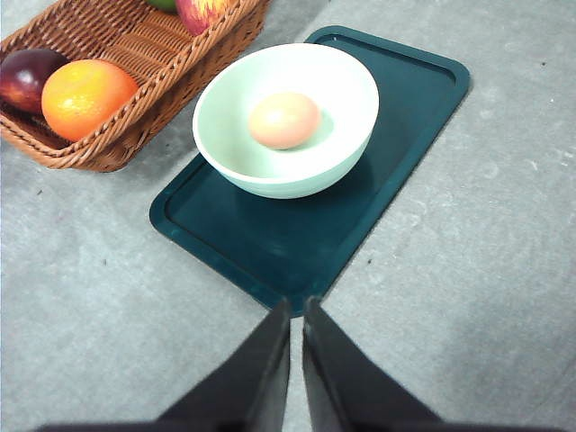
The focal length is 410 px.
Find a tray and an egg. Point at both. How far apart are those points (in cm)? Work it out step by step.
Tray: pixel (281, 247), depth ≈ 30.2 cm
Egg: pixel (284, 119), depth ≈ 31.2 cm
Difference across the image ≈ 9.8 cm
Depth difference = 31.2 - 30.2 = 1.0 cm
Straight-line distance = √(difference across the image² + depth difference²) = √(9.8² + 1.0²) = 9.9 cm
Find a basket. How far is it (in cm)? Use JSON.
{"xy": [129, 33], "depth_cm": 45.7}
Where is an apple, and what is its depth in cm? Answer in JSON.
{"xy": [199, 13], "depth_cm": 37.8}
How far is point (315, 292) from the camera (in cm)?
27.6
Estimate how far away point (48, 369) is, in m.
0.284
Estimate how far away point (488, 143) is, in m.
0.324
